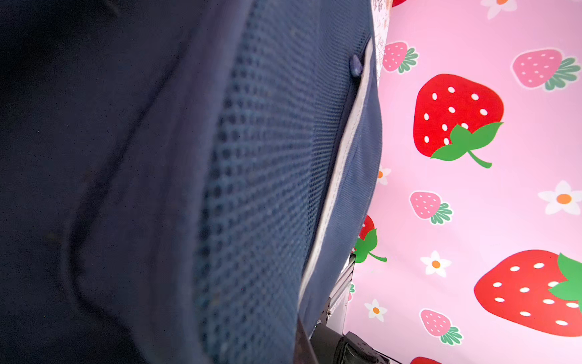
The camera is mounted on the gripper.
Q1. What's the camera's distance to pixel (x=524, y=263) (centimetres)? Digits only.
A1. 50.0

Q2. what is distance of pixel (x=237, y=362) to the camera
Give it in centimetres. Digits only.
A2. 5.5

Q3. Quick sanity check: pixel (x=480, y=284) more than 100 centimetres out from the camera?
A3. no

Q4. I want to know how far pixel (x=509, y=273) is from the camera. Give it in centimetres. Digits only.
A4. 51.4

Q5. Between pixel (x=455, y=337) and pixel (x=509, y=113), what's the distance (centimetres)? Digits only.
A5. 50.9

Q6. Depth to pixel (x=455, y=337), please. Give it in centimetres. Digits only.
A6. 57.2

